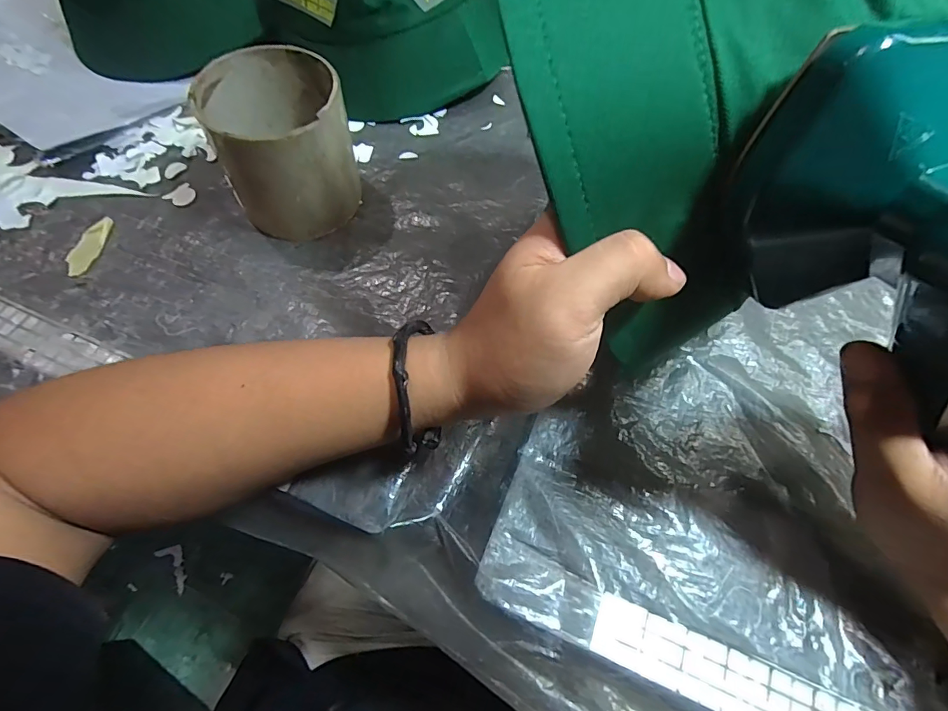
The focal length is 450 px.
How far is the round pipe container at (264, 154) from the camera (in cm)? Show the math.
Endpoints: (239, 48), (332, 231)
True size ≈ 14.2 cm
Apparent size = √((332 - 239)² + (231 - 48)²) = 205 px
Distance = focal length · true size / apparent size = 450 · 14.2 / 205 = 31.2 cm
